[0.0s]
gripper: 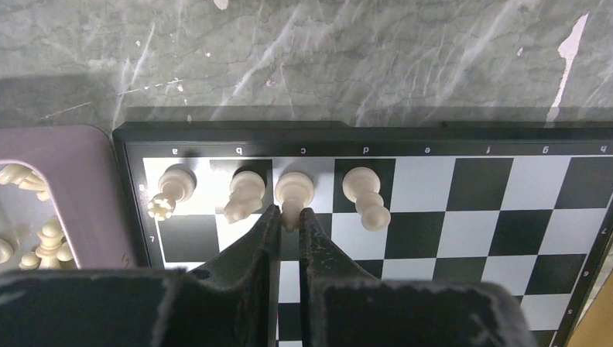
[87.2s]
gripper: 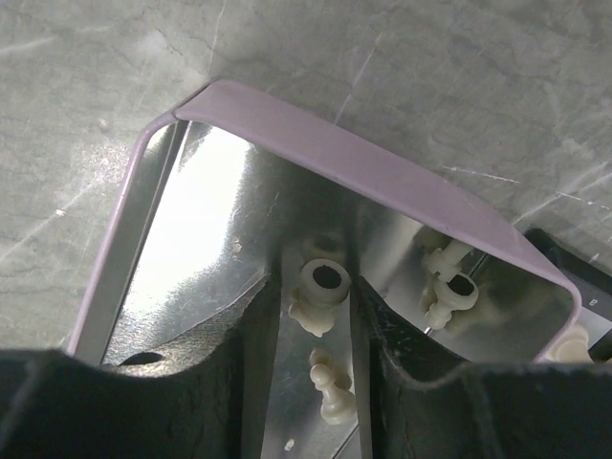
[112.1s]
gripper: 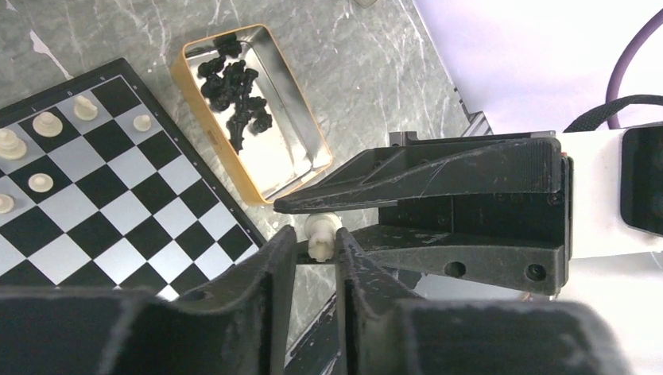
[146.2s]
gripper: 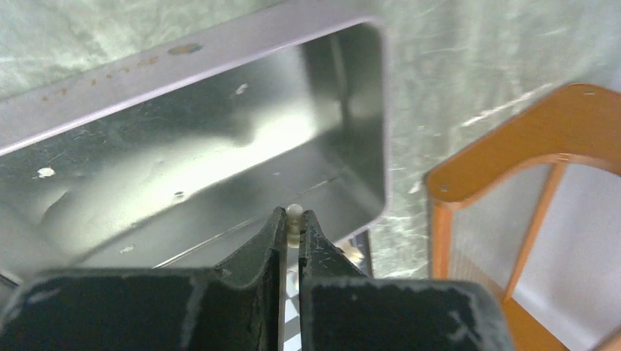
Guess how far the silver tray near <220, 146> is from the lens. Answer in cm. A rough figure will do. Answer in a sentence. The estimated depth of the silver tray near <220, 146> from the camera is 16 cm.
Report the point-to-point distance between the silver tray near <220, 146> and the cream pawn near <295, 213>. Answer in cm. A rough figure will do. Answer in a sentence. The vector from the silver tray near <220, 146> to the cream pawn near <295, 213> has a length of 6 cm.
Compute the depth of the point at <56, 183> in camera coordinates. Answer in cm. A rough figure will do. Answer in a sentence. In camera coordinates, the point at <56, 183> has a depth of 14 cm.
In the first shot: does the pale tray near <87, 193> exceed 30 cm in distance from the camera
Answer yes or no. no
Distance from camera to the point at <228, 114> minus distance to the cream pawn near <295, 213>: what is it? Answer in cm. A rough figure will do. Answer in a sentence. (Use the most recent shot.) From the viewpoint, the point at <228, 114> is farther than the cream pawn near <295, 213> by approximately 2 cm.
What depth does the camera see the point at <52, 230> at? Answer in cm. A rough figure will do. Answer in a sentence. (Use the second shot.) Along the camera's viewing axis, the point at <52, 230> is 14 cm out.
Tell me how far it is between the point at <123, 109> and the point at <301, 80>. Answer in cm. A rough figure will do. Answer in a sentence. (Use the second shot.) The distance from the point at <123, 109> to the point at <301, 80> is 5 cm.
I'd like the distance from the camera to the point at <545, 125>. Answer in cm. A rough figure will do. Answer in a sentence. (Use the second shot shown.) The point at <545, 125> is at a depth of 13 cm.
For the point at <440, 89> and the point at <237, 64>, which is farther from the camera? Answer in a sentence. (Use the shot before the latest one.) Of the point at <440, 89> and the point at <237, 64>, the more remote from the camera is the point at <440, 89>.
